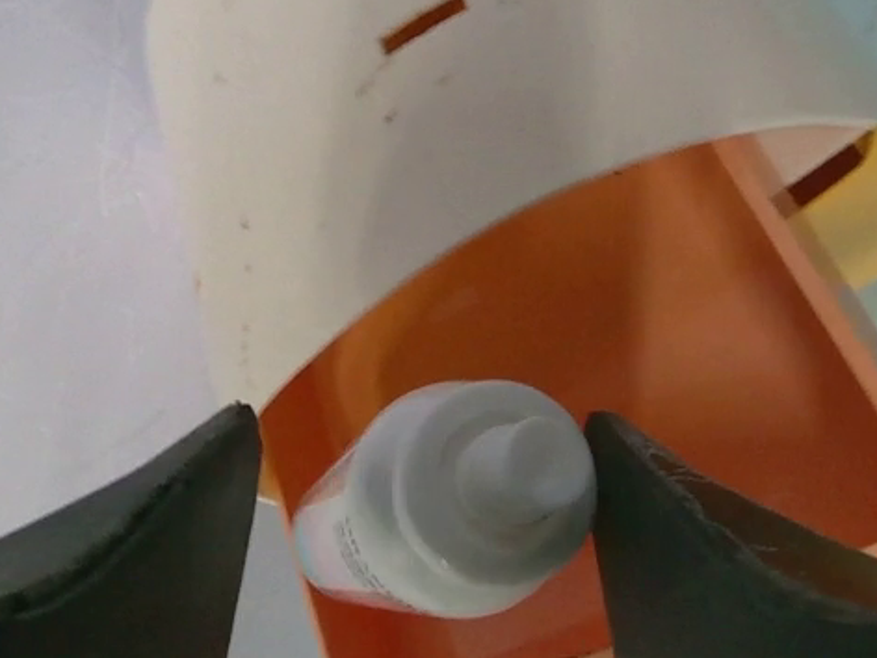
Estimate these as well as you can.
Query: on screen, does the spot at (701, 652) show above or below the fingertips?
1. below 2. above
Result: 1
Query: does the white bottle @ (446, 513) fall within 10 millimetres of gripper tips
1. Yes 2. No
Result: 2
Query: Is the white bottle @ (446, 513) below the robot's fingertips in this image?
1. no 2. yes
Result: 2
